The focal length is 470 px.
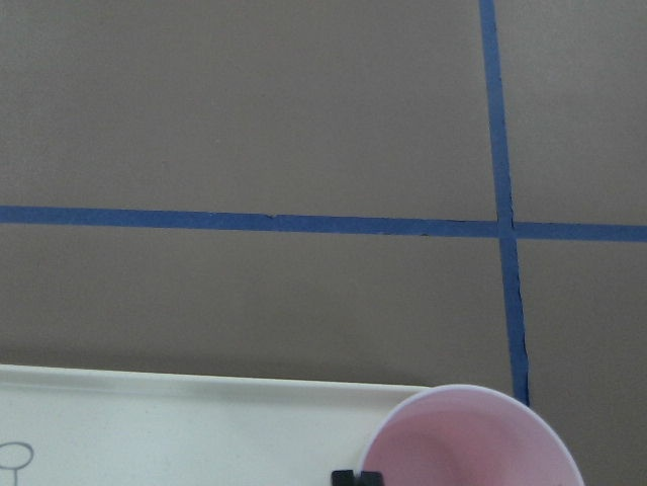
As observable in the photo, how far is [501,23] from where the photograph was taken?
30.4 cm

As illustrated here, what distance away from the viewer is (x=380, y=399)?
0.234 m

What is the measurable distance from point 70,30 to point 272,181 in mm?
160

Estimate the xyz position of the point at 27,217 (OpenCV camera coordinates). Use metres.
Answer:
(-0.161, -0.016, 0.255)

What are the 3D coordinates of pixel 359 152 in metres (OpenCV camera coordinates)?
(0.021, -0.055, 0.275)

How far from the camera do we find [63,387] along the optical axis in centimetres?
23.1

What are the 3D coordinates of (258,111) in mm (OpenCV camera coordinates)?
(-39, -79, 279)

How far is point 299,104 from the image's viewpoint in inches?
11.08

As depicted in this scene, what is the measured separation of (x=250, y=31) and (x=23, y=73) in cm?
13.7

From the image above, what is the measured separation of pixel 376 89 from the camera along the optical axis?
11.27 inches

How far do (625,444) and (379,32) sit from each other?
0.271 m

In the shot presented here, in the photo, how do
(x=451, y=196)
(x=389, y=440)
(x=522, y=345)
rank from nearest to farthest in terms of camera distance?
1. (x=389, y=440)
2. (x=522, y=345)
3. (x=451, y=196)

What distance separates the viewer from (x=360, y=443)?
0.231 metres

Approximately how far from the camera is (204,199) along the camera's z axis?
0.862 feet

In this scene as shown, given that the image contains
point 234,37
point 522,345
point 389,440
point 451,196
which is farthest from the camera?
point 234,37

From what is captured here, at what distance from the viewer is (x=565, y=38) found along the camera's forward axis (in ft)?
0.993

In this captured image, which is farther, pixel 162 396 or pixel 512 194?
pixel 512 194

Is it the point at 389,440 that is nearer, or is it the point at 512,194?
the point at 389,440

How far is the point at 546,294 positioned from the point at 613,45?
17.6 cm

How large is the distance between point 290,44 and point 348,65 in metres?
0.038

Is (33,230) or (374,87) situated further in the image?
(374,87)

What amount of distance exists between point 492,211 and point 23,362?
261 millimetres

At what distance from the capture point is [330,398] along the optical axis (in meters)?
0.235
